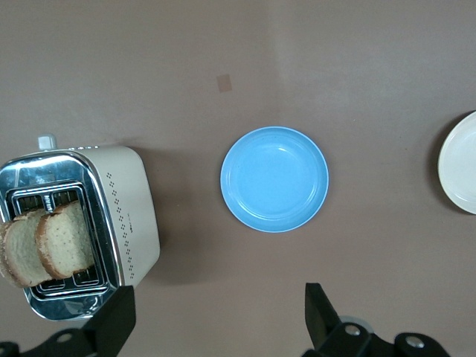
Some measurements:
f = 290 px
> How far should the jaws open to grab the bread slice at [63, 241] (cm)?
~6.9 centimetres
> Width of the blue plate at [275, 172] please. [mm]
~198 millimetres
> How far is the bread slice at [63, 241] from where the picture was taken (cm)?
~38.5 centimetres
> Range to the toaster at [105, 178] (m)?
~0.409 metres
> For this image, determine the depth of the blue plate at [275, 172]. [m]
~0.544 metres
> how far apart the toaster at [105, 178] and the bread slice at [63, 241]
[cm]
~10.0 centimetres
